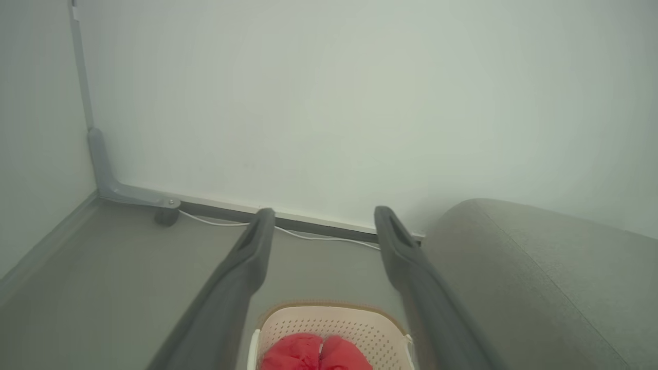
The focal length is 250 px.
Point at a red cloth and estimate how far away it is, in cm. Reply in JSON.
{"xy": [293, 353], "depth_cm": 46.6}
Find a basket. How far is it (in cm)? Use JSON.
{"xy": [364, 325], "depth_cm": 52.6}
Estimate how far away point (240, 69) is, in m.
0.575
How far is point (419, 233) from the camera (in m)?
0.929
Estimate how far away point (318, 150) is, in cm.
71.1
